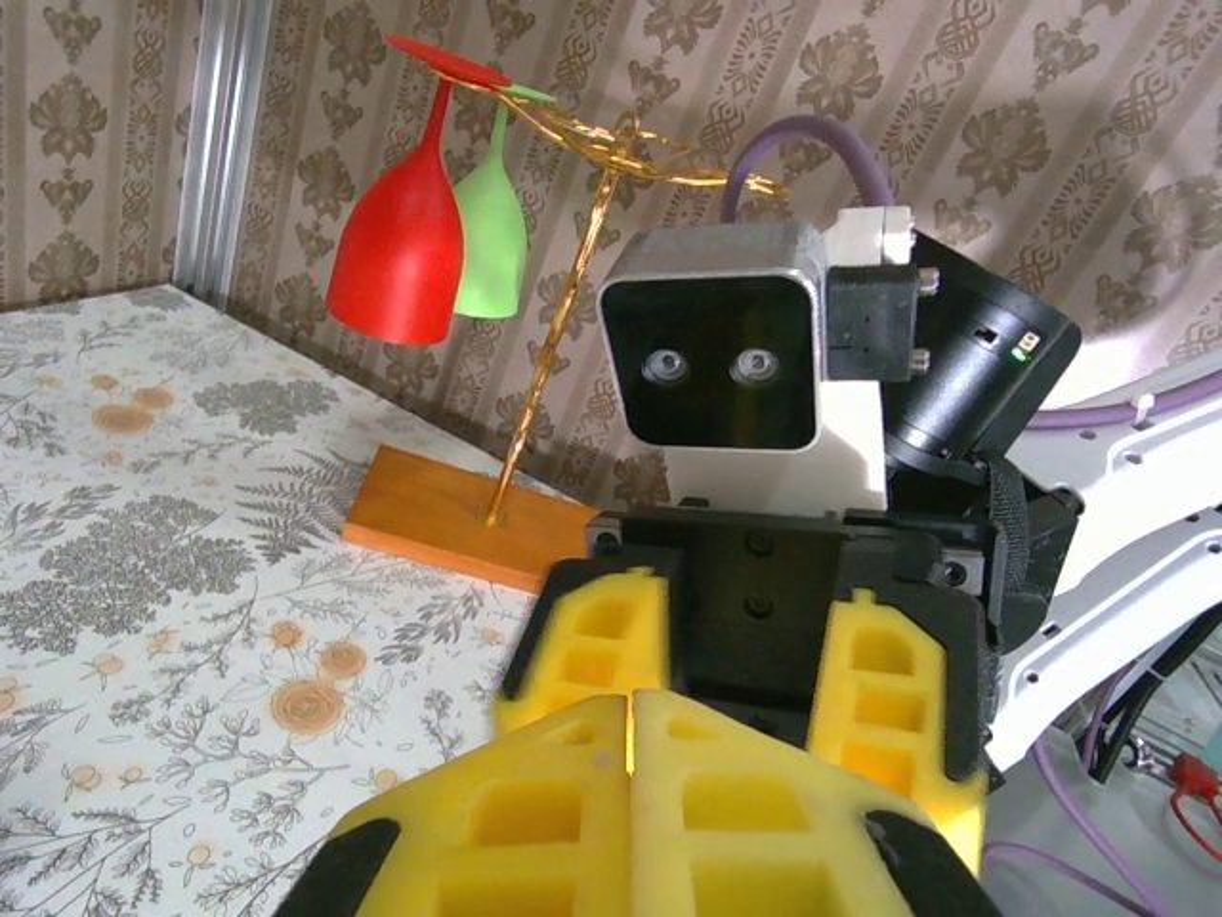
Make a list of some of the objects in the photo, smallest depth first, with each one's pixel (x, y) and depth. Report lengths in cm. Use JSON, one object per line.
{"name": "green wine glass", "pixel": [493, 220], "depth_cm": 56.0}
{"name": "gold glass holder stand", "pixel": [409, 505], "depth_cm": 59.4}

